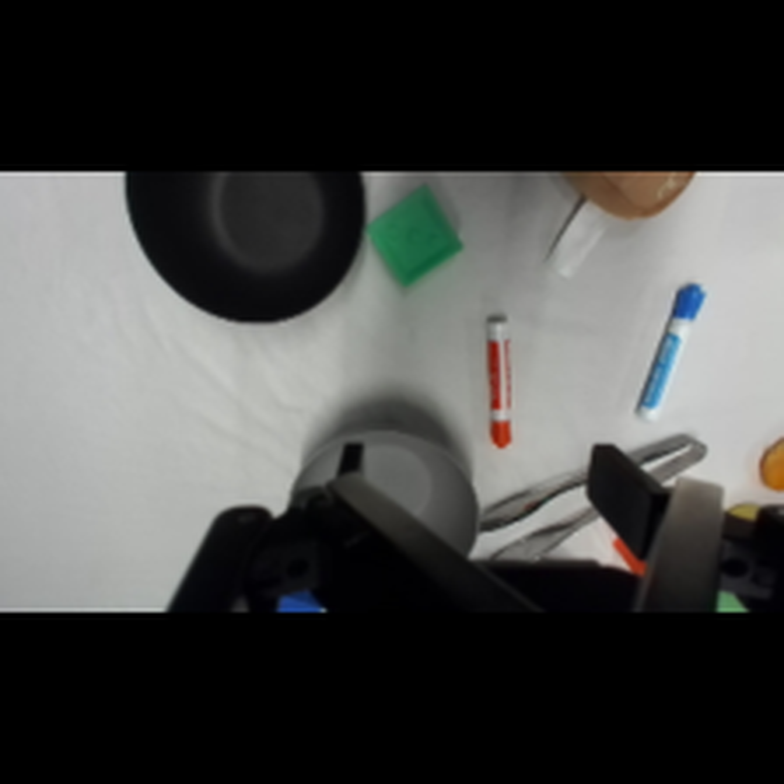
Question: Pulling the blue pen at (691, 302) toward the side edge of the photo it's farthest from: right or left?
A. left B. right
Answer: A

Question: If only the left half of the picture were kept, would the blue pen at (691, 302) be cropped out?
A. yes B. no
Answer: A

